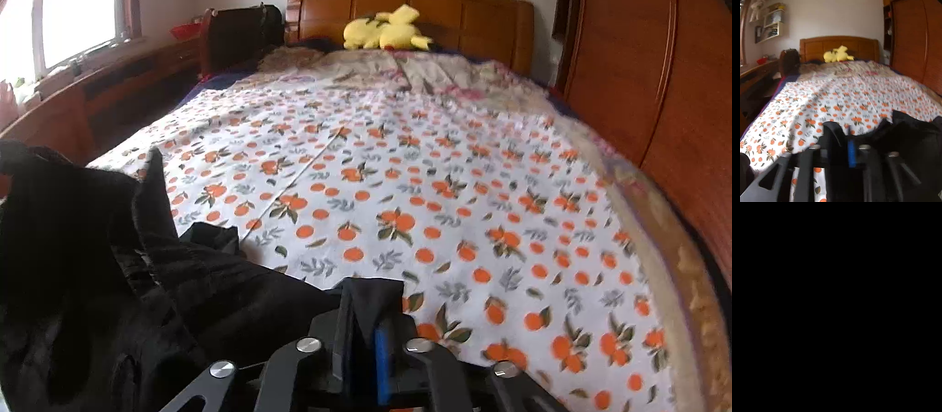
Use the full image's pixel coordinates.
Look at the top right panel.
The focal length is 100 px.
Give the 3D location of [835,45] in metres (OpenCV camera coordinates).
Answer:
(-0.089, -0.982, 1.494)

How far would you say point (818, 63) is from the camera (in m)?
1.418

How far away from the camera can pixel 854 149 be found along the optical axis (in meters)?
0.074

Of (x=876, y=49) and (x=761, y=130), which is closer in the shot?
(x=761, y=130)

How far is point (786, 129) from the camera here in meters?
0.337

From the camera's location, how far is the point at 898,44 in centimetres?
115.7

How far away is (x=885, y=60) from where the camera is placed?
1.823m

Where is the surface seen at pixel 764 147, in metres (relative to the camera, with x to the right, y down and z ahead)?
(-0.304, 0.182, 0.251)

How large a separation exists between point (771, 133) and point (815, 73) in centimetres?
91.0

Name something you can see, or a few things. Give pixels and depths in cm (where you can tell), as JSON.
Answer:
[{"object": "orange-print bedsheet", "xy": [840, 99], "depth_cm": 56.9}, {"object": "large black garment", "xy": [911, 140]}]

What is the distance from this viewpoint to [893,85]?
2.581 feet

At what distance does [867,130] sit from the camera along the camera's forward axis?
36.3 cm

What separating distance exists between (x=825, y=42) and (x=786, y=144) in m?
1.686

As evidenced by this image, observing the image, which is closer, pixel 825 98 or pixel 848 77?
pixel 825 98

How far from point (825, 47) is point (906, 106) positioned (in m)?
1.541

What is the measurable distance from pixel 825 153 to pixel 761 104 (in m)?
1.108

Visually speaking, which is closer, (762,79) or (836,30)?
(762,79)

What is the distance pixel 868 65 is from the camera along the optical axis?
138.9 cm
